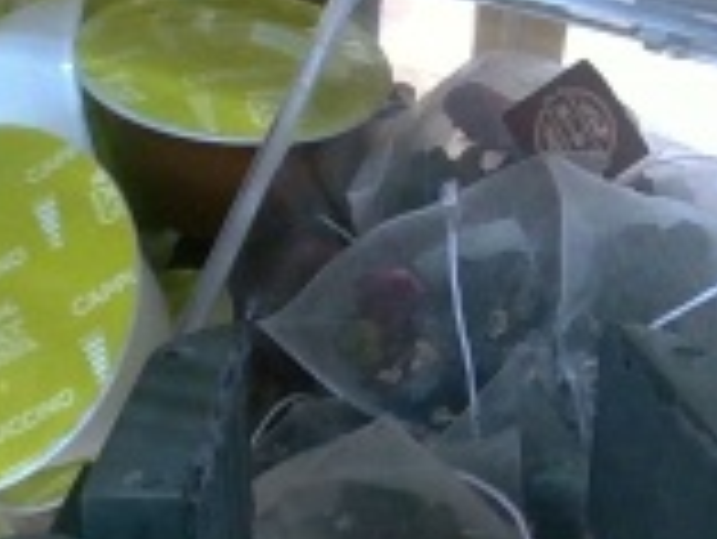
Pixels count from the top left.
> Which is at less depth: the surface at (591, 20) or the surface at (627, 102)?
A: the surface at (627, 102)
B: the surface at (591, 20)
B: the surface at (591, 20)
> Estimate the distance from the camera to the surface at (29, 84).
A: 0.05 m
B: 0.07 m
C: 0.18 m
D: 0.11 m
C: 0.18 m
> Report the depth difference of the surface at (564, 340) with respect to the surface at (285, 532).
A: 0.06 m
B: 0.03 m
B: 0.03 m
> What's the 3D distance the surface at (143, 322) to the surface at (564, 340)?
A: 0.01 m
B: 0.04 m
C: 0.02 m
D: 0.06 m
D: 0.06 m
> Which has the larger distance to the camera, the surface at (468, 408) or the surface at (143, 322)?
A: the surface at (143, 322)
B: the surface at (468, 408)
B: the surface at (468, 408)
